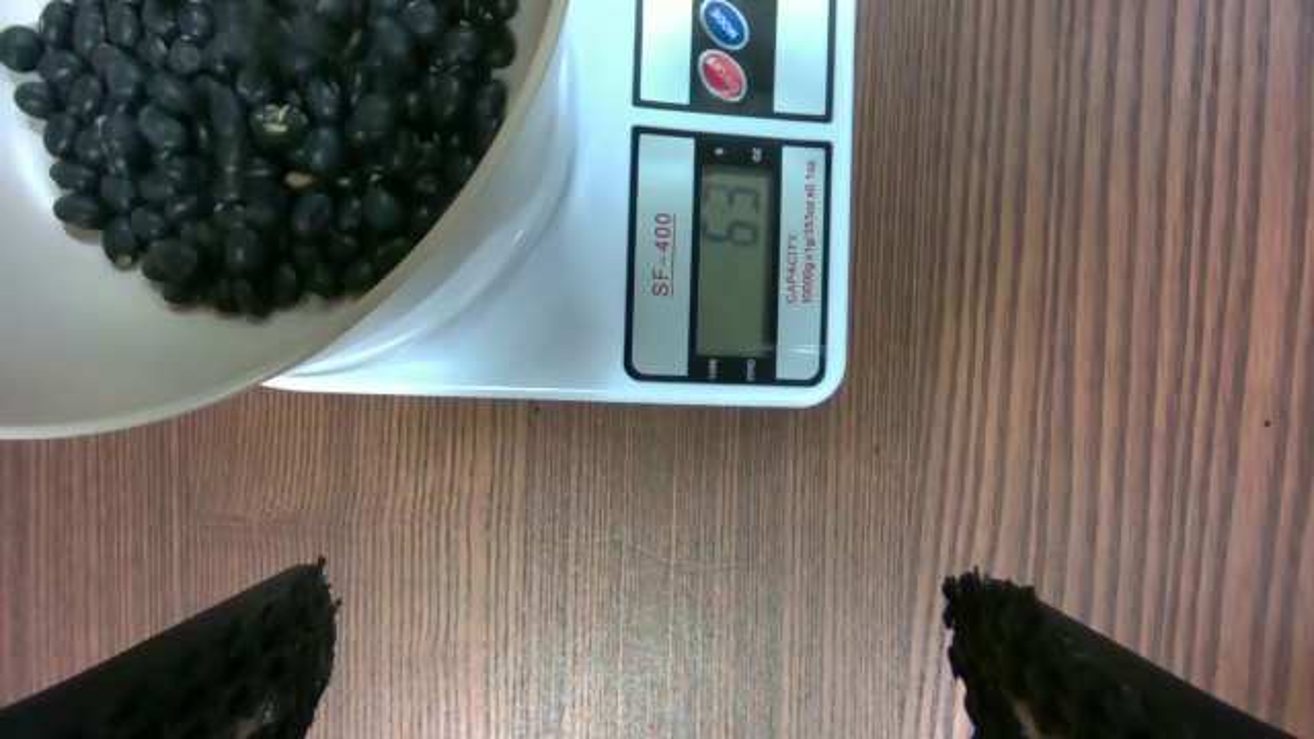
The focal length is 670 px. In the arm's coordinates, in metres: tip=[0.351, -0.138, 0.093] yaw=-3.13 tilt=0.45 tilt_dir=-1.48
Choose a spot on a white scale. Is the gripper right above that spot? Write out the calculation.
White scale: pixel (668, 300)
Going straight down, the gripper lands at: (668, 483)
Error right in the picture ≈ 0.000 m
Error up in the picture ≈ 0.052 m
Picture right, in the arm's axes = (cos(yaw), sin(yaw)) = (cos(-3.13), sin(-3.13)) = (-1.000, -0.012)
Picture up, in the arm's axes = (-sin(yaw), cos(yaw)) = (0.012, -1.000)
Move = error right × picture right + error up × picture up = 0.000 × (-1.000, -0.012) + 0.052 × (0.012, -1.000) = (0.001, -0.052) m
Target = tip + move = (0.351, -0.138) + (0.001, -0.052) = (0.352, -0.190) m
Length of the move = √(0.001² + (-0.052)²) = 0.052 m
Lined up (within 0.02 m)? 0.052 ≥ 0.02, so no
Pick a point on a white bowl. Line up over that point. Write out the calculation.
White bowl: pixel (116, 362)
Going straight down, the gripper lands at: (668, 483)
Error right in the picture ≈ -0.109 m
Error up in the picture ≈ 0.034 m
Picture right, in the arm's axes = (cos(yaw), sin(yaw)) = (cos(-3.13), sin(-3.13)) = (-1.000, -0.012)
Picture up, in the arm's axes = (-sin(yaw), cos(yaw)) = (0.012, -1.000)
Move = error right × picture right + error up × picture up = -0.109 × (-1.000, -0.012) + 0.034 × (0.012, -1.000) = (0.109, -0.033) m
Target = tip + move = (0.351, -0.138) + (0.109, -0.033) = (0.460, -0.171) m
Length of the move = √(0.109² + (-0.033)²) = 0.114 m
Lined up already (within 0.02 m)? 0.114 ≥ 0.02, so no
